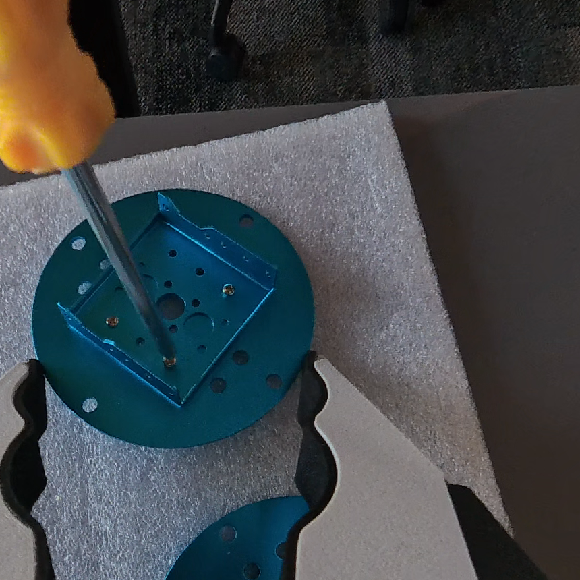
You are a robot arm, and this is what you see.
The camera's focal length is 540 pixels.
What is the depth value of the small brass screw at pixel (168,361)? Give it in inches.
around 5.4 inches
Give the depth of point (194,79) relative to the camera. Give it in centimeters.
around 109.0 centimeters
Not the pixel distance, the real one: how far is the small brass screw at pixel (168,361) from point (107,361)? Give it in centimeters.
around 1.6 centimeters
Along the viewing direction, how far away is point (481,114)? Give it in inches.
around 7.8 inches
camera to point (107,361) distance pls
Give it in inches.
around 5.3 inches
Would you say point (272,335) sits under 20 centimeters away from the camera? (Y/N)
Y
